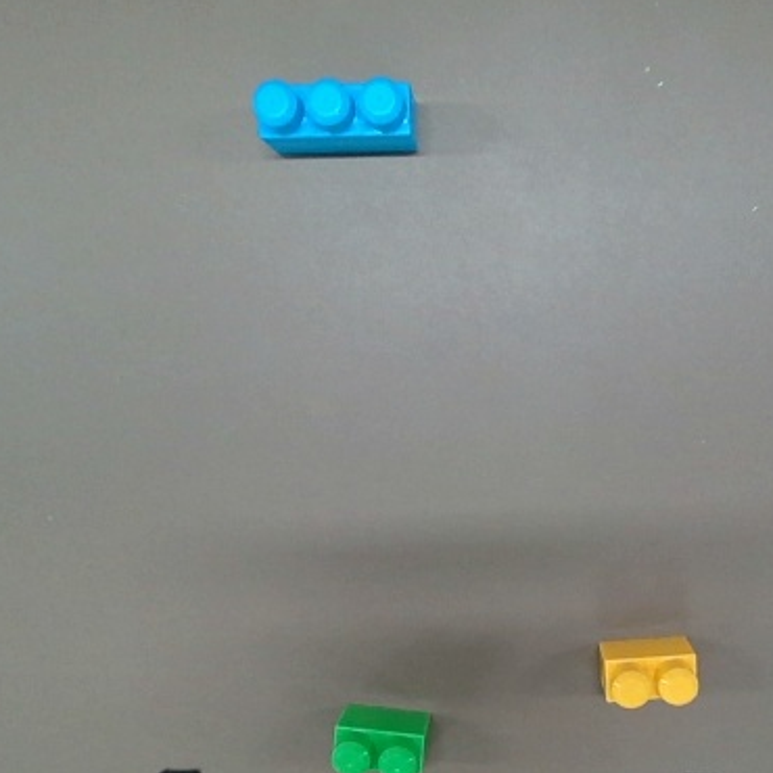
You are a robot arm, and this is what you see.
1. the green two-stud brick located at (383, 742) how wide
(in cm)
6.5
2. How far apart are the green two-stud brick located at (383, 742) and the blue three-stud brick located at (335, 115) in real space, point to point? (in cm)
40.5
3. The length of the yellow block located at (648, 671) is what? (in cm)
6.5
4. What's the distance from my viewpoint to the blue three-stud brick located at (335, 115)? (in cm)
48.4
